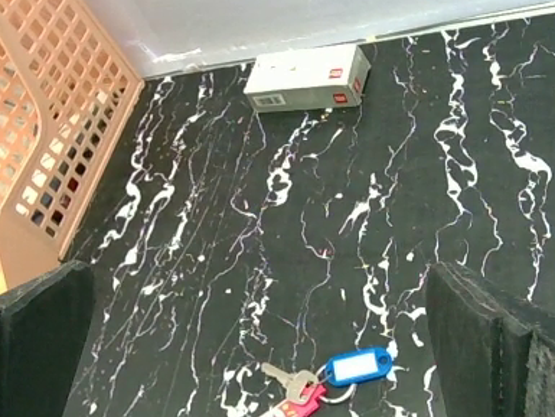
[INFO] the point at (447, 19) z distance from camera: 0.57 m.
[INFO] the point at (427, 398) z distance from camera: 0.37 m.
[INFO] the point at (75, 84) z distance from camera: 0.61 m.
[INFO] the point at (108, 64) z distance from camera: 0.66 m.
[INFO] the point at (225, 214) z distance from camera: 0.54 m.
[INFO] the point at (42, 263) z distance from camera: 0.56 m.
